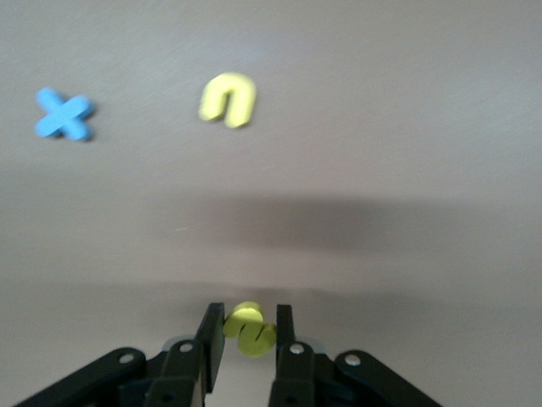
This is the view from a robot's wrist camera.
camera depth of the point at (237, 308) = 15.3 centimeters.
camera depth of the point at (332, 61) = 17.9 centimeters.
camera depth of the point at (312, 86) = 18.1 centimeters.
